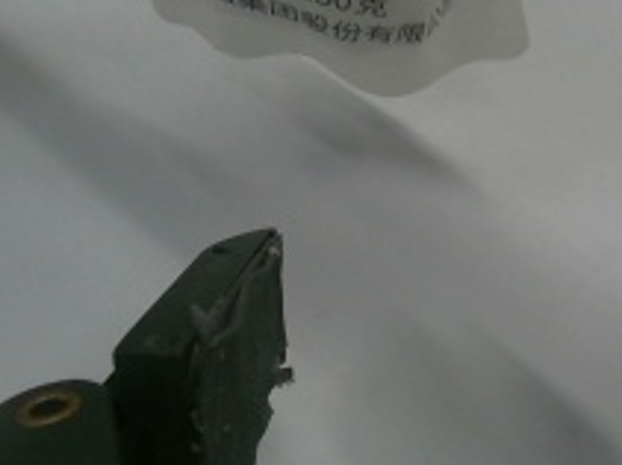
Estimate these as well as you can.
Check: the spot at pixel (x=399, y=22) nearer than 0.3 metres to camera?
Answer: yes
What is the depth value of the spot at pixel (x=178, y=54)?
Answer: I'd estimate 0.201 metres.
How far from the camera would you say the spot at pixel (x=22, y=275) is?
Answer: It's about 0.153 metres away.
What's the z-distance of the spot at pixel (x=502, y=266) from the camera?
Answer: Depth: 0.144 metres.
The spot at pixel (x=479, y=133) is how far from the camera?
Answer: Close to 0.172 metres.
